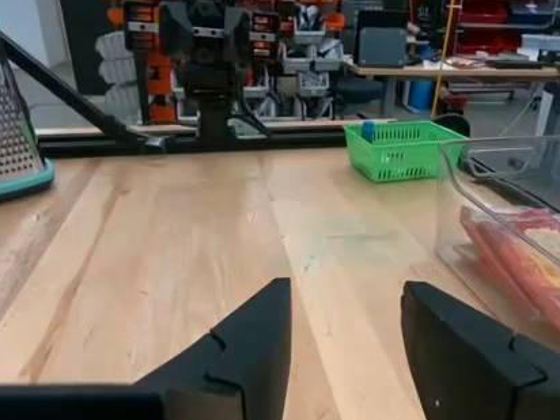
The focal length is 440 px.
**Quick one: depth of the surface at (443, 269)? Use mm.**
~406 millimetres

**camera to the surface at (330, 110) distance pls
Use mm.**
~2364 millimetres

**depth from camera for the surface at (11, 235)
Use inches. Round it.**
~19 inches

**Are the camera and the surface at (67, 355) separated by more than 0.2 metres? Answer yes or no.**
yes

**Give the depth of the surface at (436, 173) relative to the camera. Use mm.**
~616 millimetres

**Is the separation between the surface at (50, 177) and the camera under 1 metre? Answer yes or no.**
yes

